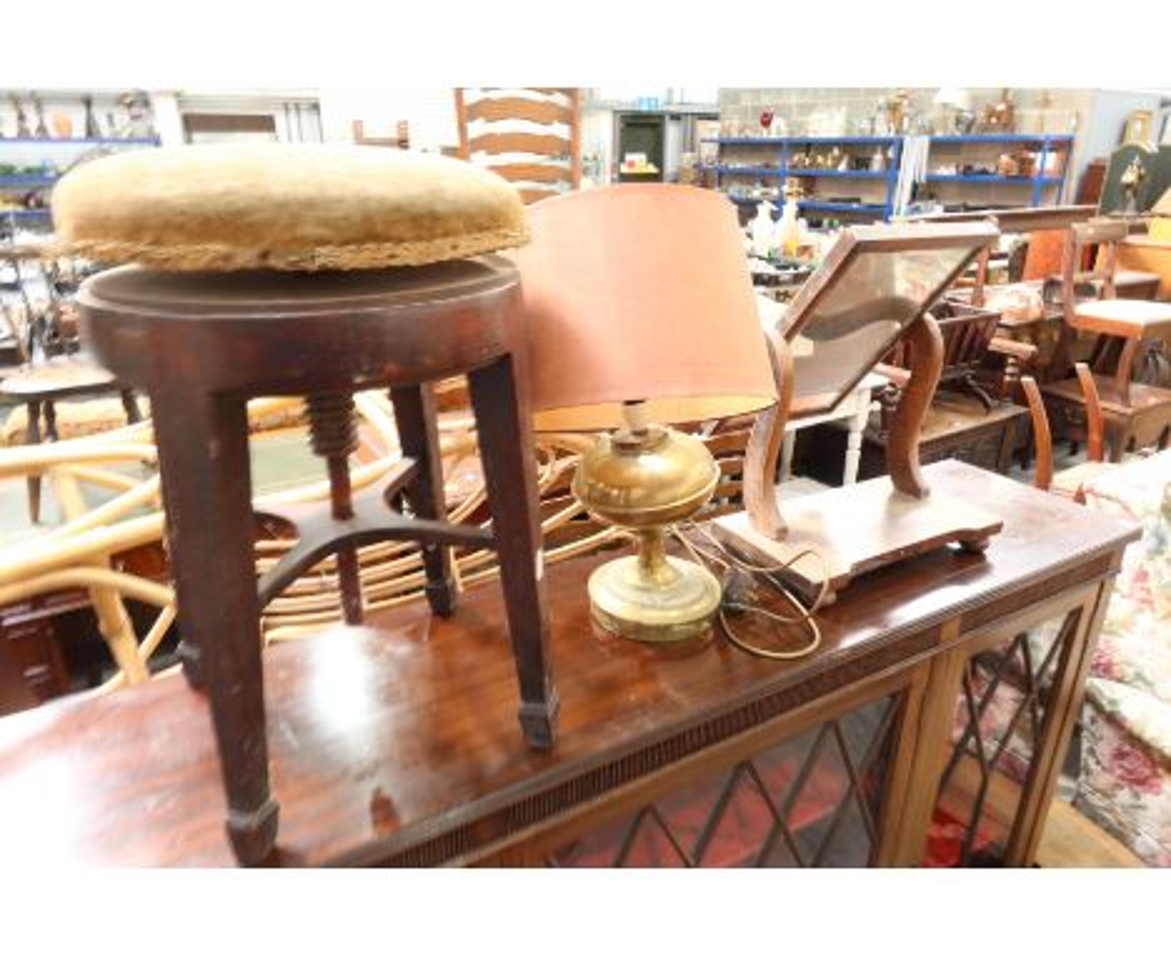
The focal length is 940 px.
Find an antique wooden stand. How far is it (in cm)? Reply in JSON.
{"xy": [324, 366], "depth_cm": 69.5}
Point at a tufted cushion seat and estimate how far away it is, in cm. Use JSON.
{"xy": [283, 206], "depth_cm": 65.9}
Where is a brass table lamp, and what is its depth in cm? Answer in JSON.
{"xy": [641, 374], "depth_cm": 86.1}
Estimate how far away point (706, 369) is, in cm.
88.1
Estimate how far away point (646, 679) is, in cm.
103.5
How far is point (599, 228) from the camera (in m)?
0.87
